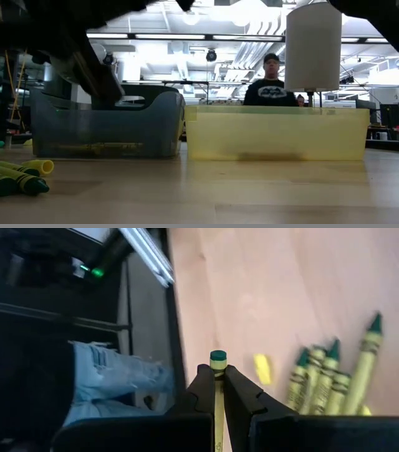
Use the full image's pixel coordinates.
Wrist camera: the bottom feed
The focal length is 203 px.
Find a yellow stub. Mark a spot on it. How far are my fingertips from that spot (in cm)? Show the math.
Where the fingertips would meet: pixel (223, 375), depth: about 10.9 cm
Yellow stub: pixel (263, 368), depth: about 16.3 cm
Forward = object depth - fingertip depth = 16.3 - 10.9 = 5.4 cm
Right of the fingertips: about 3.7 cm
Down from the fingertips: about 0.4 cm
Distance = sqrt(forward^2 + right^2 + down^2) = sqrt(5.4^2 + 3.7^2 + 0.4^2) = 6.6 cm
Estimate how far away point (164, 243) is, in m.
0.28
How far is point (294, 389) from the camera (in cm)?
14.6
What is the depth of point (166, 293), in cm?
26.5
